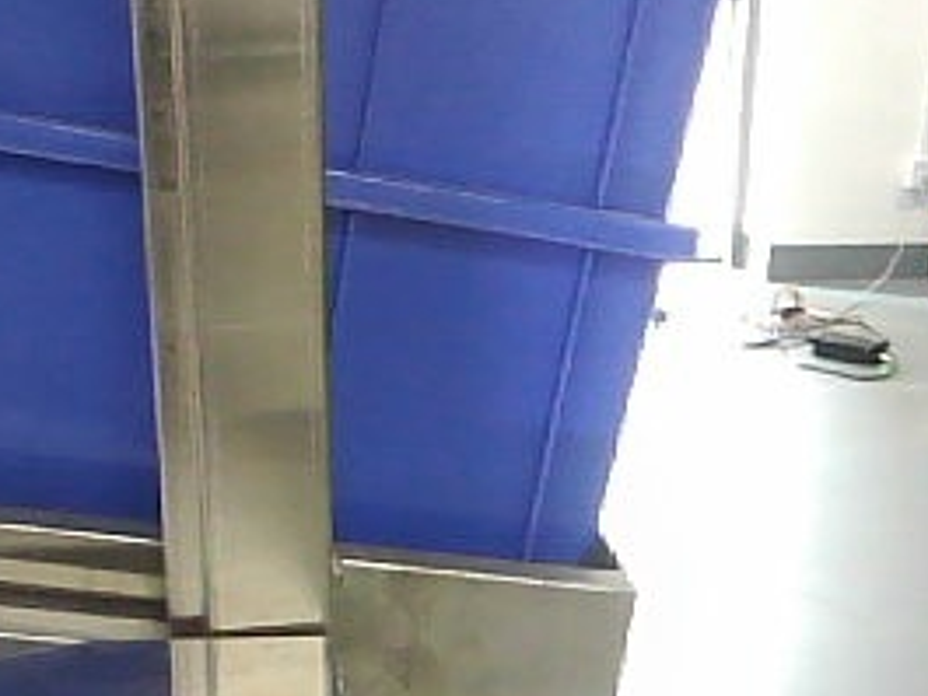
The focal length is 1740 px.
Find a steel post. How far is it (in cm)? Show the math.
Location: (229, 229)
Opposite edges: (161, 452), (329, 449)
Apparent span = √((329 - 161)² + (452 - 449)²) = 168 px
True span ≈ 6.2 cm
Depth = focal length × true span / apparent span = 1740 × 6.2 / 168 = 64.2 cm
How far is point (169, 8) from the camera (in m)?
0.58
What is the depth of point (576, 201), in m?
0.72
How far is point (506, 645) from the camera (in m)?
0.74
